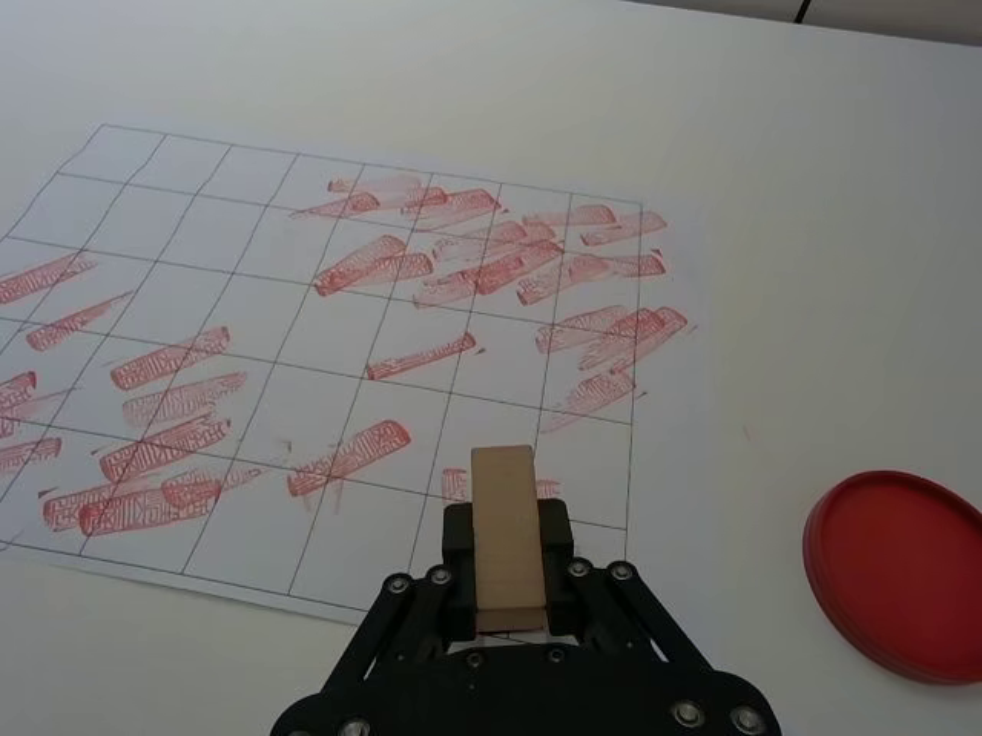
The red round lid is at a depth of 19.4 cm.
